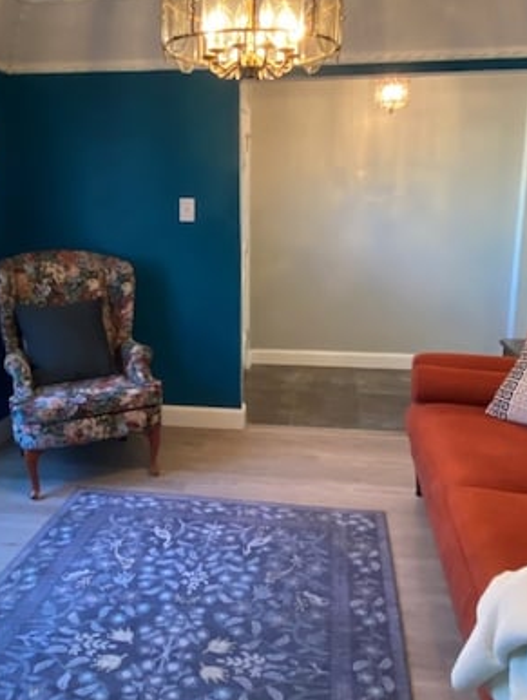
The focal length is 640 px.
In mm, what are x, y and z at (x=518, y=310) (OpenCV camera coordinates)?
(1934, -317, 4973)

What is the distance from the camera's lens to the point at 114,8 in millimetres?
3355

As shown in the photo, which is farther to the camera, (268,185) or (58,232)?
(268,185)

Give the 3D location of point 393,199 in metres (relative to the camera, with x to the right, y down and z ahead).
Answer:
(1.00, -1.18, 5.00)

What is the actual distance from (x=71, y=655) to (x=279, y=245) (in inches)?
148

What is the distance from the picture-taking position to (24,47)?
354 cm

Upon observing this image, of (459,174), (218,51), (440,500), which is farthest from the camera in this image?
(459,174)

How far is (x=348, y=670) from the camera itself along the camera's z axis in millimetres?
1975

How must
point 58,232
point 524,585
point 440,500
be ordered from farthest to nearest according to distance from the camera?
point 58,232 > point 440,500 > point 524,585

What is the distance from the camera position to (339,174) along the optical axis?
501 cm

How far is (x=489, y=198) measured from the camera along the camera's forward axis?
4.90 meters

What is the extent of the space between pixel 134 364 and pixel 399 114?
9.69 feet

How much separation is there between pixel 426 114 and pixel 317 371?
212 centimetres

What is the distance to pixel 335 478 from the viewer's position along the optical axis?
3.26 m

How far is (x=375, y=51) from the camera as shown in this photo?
11.1ft

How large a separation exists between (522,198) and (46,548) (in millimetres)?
4073

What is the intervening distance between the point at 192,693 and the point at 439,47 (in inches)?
125

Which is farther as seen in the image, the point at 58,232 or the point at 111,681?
the point at 58,232

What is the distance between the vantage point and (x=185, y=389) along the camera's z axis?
13.0 feet

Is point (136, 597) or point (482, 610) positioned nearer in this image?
point (482, 610)

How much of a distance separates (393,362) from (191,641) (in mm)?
3575

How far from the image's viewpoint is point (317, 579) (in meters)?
2.41

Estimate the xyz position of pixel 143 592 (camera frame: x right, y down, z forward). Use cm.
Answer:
(-43, 86, 231)
